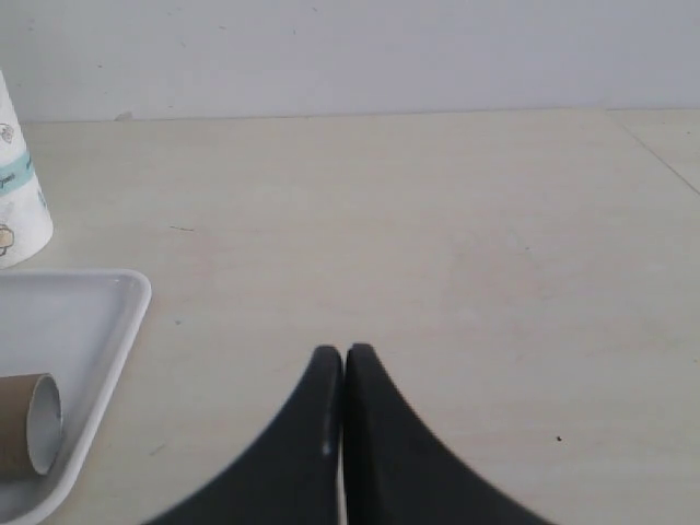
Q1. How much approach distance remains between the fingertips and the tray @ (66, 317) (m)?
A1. 0.225m

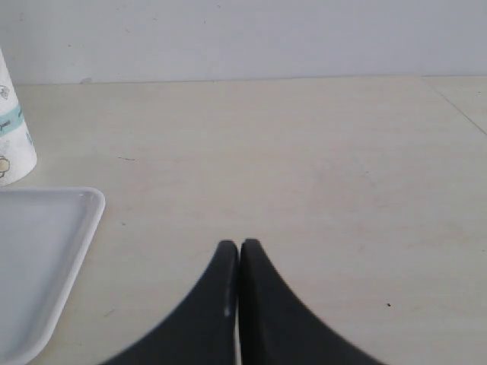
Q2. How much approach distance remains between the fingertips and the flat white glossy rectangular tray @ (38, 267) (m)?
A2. 0.171m

